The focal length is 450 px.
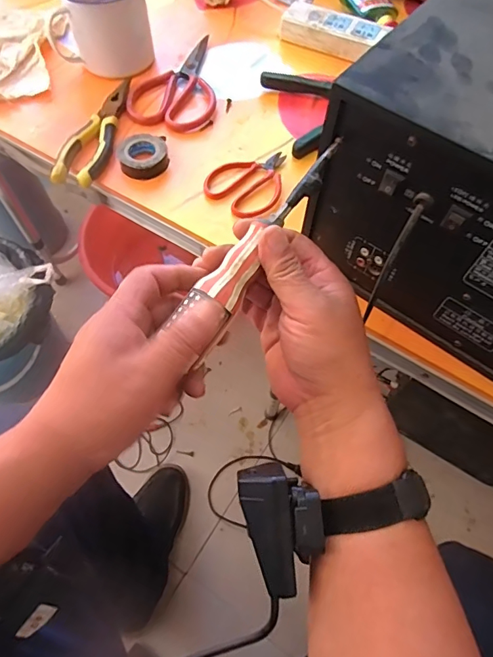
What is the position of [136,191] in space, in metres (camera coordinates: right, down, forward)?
(-0.122, -0.153, 0.503)

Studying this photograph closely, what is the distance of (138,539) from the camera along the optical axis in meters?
0.63

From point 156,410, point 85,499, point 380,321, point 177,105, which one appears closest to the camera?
point 156,410

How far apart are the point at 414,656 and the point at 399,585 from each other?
0.03 metres

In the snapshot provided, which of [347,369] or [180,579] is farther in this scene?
[180,579]

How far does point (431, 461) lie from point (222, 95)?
2.595 feet

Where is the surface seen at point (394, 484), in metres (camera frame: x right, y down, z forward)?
(0.086, 0.091, 0.263)

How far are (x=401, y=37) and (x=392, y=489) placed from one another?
30.4 centimetres

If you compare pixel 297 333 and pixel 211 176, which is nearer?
pixel 297 333

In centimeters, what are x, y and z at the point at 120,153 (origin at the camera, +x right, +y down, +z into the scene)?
(-14.1, -19.5, 50.3)

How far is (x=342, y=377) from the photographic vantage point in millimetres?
274

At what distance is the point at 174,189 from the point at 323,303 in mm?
298

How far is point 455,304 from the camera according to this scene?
1.206 feet

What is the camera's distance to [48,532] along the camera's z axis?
45.2 cm

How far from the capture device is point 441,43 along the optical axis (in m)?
0.31

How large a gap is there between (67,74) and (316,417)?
556 mm

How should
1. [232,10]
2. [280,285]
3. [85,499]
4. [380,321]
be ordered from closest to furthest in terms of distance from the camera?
[280,285] → [380,321] → [85,499] → [232,10]

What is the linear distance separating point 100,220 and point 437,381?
82.9 centimetres

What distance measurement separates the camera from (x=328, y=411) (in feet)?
0.93

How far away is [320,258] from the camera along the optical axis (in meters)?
0.31

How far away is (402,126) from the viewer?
28.4 centimetres

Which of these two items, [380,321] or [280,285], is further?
[380,321]

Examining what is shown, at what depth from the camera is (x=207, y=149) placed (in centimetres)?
52.7
